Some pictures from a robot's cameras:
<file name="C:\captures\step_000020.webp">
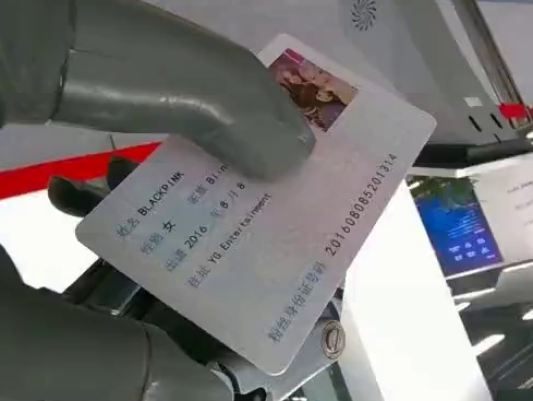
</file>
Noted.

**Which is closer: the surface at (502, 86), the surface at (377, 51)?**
surface at (377, 51)

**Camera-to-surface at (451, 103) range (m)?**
1.14

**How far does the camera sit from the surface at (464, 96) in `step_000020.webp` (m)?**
1.16

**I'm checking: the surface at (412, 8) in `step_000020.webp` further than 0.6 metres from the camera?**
yes

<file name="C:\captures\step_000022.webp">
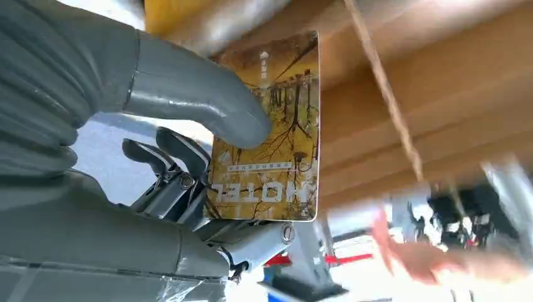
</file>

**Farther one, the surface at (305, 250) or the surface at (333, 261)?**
surface at (333, 261)

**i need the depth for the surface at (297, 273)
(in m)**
1.32

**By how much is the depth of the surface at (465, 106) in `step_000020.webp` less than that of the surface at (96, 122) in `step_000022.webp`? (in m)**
0.36

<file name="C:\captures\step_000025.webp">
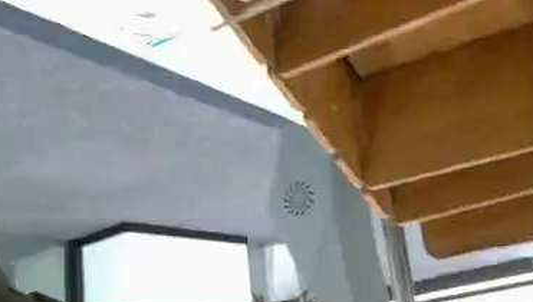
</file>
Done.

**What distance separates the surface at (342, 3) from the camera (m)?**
0.22

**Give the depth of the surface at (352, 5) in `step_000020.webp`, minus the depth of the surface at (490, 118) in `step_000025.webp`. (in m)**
1.07

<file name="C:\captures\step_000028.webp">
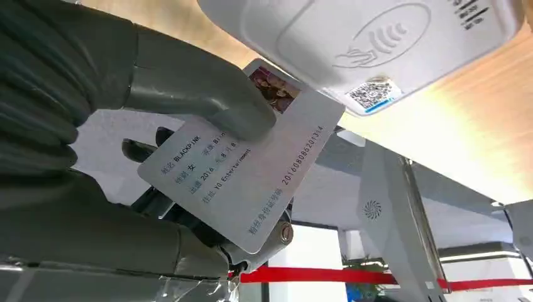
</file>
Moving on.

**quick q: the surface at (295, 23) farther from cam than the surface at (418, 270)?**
no

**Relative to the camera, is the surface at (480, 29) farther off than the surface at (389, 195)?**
no

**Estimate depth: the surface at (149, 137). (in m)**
1.77

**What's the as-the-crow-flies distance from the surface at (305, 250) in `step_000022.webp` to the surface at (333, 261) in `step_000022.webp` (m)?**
0.56

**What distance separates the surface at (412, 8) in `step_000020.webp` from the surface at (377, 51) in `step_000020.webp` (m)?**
0.14

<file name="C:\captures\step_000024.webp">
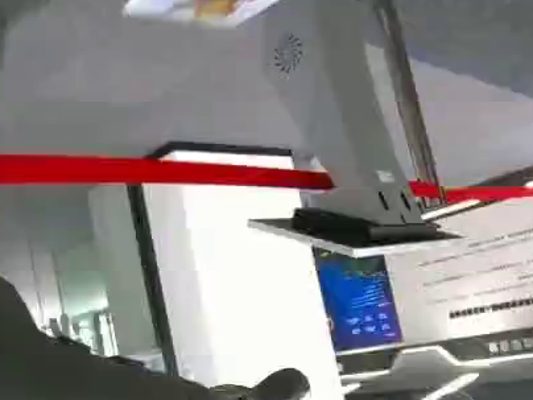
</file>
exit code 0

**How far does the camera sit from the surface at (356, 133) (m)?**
1.34

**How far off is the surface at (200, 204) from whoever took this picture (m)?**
3.69

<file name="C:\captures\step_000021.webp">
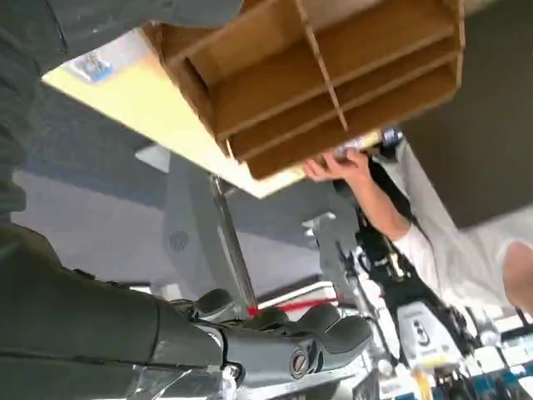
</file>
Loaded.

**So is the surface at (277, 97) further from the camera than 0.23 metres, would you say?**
yes

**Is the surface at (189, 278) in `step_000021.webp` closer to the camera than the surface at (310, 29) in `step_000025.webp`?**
no

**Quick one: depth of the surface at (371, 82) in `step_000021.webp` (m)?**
0.30

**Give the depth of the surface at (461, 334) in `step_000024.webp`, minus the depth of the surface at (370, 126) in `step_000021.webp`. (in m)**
8.13

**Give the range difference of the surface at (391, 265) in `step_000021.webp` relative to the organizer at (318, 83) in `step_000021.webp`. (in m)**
1.92

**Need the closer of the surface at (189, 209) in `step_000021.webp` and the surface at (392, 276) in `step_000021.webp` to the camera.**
surface at (189, 209) in `step_000021.webp`

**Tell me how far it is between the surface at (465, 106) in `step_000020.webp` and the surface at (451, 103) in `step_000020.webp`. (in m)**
0.04

